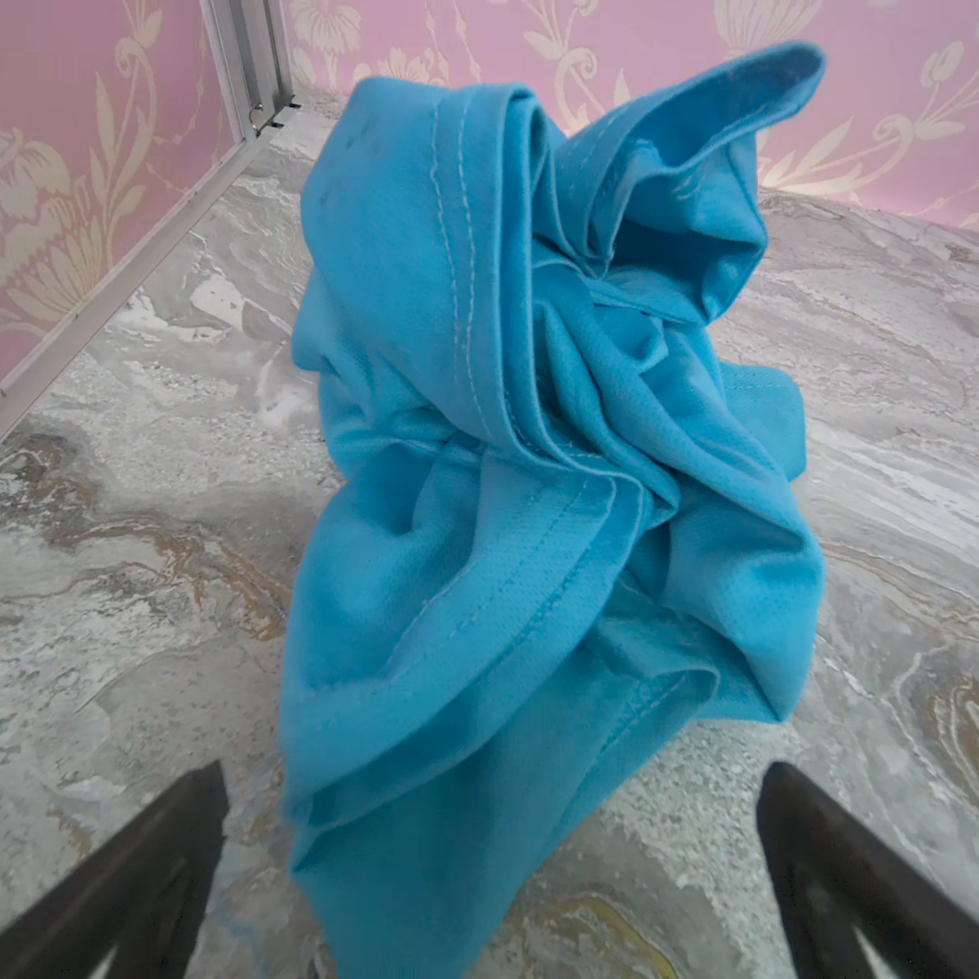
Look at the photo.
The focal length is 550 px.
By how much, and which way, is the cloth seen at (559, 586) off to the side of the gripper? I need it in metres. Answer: Should be 0.017 m to the right.
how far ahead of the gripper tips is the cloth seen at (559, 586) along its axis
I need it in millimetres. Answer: Roughly 40 mm.
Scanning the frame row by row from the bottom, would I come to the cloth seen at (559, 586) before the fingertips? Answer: No.
